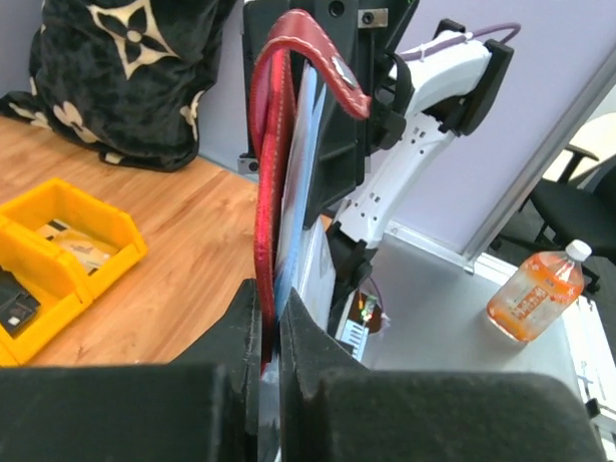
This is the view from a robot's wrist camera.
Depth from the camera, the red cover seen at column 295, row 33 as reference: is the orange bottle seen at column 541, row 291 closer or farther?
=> Farther
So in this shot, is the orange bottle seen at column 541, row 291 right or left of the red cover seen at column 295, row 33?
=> Right
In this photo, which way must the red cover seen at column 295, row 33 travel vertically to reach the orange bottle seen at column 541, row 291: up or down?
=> Down
